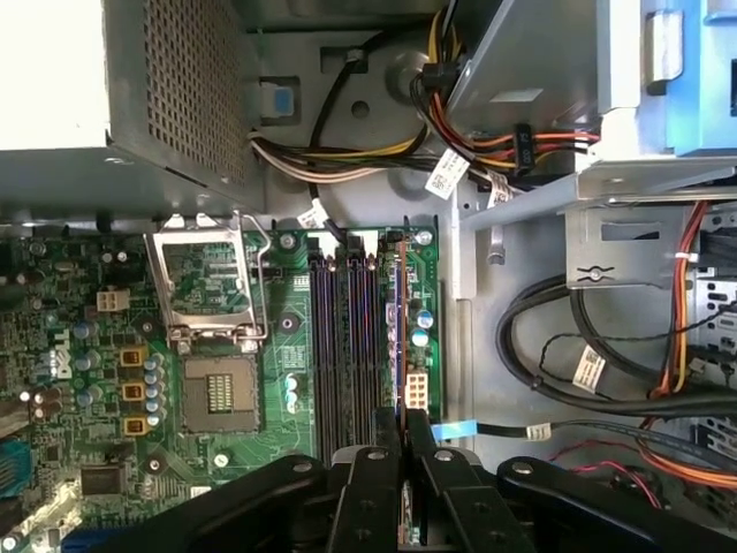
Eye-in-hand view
Q: Find the distance between the ram at (396,327) and the camera. Reply in plain English.
A: Approximately 231 millimetres.
Q: How much distance separates the camera from the motherboard at (70,380)? Reply in plain English.
A: Roughly 243 millimetres from the viewpoint.
Q: How far back from the lens is the processor socket at (213,387)? Reply in plain English.
A: I'd estimate 243 millimetres.
Q: Is the point at (529,45) in front of the point at (252,160), as seen from the camera? Answer yes or no.
A: yes
